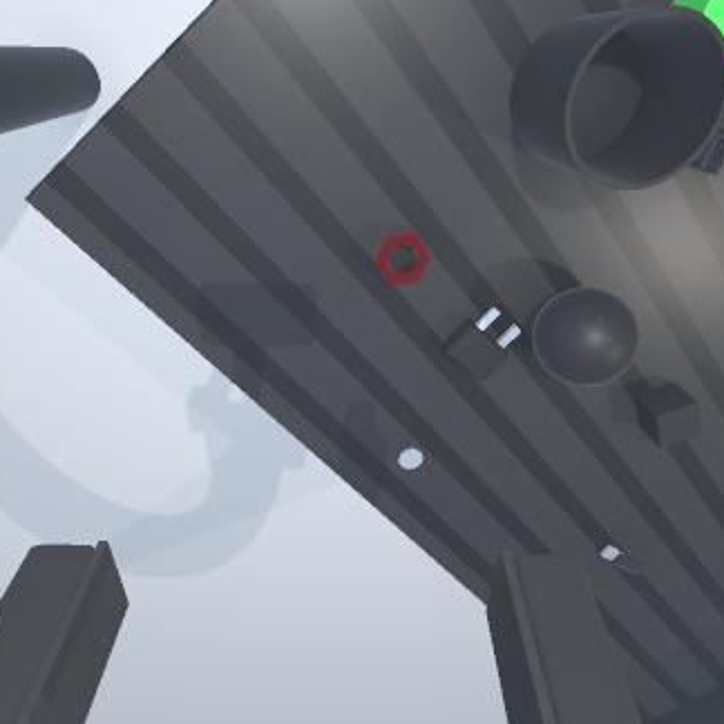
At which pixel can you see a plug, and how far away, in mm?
(479,345), 400 mm

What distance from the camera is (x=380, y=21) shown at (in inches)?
12.36

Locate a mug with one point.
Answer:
(626,94)

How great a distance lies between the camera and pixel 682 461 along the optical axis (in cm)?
50.0

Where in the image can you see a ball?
(586, 336)

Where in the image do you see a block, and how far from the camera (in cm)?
[669,414], 43.2 cm

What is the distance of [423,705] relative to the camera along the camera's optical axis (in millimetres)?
1744

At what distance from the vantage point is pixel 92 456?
118.8 centimetres

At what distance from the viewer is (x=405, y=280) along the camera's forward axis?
37.2cm

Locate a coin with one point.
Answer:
[410,459]

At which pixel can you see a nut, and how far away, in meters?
(410, 267), 0.376 meters

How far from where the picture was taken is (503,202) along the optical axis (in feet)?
1.220

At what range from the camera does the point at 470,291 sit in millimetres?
400

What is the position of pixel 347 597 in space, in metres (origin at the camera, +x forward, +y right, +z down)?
(1.482, -0.040, 0.604)

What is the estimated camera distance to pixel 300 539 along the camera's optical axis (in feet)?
4.485
